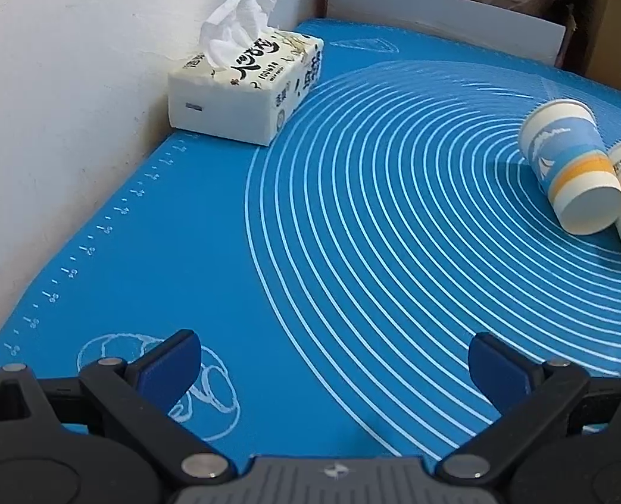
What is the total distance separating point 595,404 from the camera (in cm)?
8.2

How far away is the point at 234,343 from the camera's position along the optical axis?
0.207m

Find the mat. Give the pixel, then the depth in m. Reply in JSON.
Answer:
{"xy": [278, 259], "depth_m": 0.247}

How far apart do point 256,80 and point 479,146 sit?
193mm

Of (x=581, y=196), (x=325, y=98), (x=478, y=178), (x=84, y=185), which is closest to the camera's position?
(x=581, y=196)

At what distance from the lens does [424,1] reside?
54.1cm

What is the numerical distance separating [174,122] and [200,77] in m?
0.050

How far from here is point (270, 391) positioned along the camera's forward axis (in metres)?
0.190

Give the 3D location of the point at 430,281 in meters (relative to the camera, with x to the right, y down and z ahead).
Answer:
(0.067, 0.017, 0.240)

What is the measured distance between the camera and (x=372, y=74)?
438 mm

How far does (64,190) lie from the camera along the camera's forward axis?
0.842 ft

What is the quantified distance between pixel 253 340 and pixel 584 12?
2.528ft

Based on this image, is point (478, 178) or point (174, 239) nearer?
point (174, 239)

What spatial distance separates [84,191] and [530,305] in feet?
0.962

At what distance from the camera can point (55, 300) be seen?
21.6cm

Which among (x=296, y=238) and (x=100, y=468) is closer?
(x=100, y=468)

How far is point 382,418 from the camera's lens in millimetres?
182

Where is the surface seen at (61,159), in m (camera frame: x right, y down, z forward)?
(-0.159, -0.057, 0.245)
